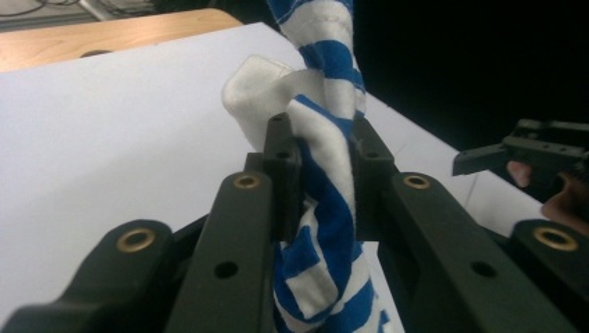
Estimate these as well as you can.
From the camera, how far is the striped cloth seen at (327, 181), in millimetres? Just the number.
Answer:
87
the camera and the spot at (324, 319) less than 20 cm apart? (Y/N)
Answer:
Y
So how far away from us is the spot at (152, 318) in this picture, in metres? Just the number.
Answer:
0.055
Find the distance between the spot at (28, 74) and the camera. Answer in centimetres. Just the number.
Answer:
27.0
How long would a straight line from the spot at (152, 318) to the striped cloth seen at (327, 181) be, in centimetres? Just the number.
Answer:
5.3
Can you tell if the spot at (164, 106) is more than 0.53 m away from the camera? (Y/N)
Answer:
N
